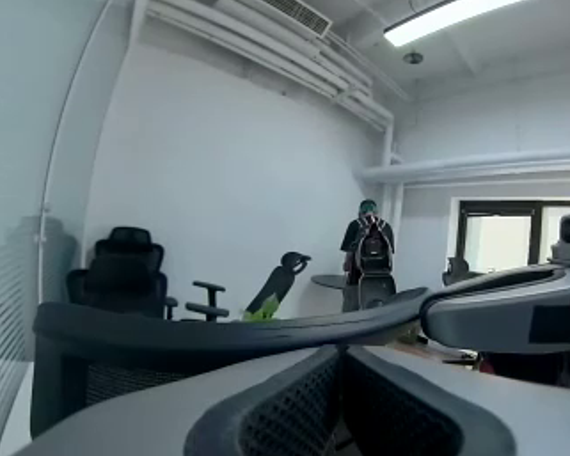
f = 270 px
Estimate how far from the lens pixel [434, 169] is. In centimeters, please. 249.0cm.
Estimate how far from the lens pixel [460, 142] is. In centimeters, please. 241.5cm.
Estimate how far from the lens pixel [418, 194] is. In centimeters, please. 293.8cm.
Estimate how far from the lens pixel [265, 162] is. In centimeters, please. 248.8cm.
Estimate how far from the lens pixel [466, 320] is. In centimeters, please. 10.5cm.
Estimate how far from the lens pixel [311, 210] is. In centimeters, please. 277.4cm.
